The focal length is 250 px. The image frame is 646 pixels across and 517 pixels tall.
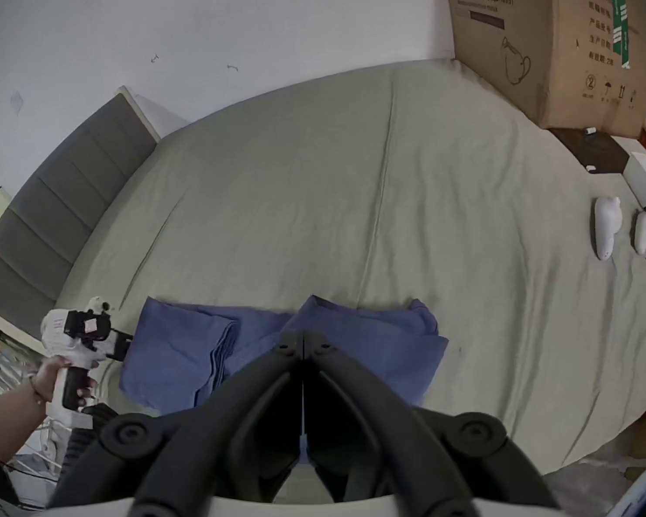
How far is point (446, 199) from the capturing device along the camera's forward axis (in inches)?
13.58

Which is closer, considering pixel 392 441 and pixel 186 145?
pixel 392 441

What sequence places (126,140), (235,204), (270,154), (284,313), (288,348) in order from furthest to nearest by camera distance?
(126,140)
(270,154)
(235,204)
(284,313)
(288,348)

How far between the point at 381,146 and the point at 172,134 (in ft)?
3.592

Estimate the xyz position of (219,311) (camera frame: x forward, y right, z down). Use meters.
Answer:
(0.339, -0.151, 0.082)

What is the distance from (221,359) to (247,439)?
0.278 m

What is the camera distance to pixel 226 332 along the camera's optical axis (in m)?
0.307

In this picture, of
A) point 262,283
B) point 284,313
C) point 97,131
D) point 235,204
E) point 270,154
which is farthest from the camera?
point 97,131

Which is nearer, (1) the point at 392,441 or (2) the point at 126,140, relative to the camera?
(1) the point at 392,441

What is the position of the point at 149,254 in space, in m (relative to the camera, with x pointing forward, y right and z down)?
(0.467, -0.389, 0.001)

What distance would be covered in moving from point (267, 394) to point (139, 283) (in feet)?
1.682

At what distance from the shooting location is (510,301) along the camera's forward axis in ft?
0.806

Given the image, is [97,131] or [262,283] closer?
[262,283]

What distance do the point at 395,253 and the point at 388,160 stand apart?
7.96 inches

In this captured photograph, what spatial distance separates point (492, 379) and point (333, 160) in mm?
444

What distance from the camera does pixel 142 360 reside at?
307mm

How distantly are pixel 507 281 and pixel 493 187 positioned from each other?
16.4 centimetres

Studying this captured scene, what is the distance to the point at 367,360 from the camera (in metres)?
0.249

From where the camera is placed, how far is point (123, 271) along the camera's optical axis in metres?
0.468

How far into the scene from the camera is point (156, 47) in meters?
0.631

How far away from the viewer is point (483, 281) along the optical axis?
0.268 metres

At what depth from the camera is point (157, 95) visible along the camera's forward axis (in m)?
0.837

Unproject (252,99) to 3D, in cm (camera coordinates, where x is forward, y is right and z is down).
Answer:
(86.8, -28.8, -66.5)
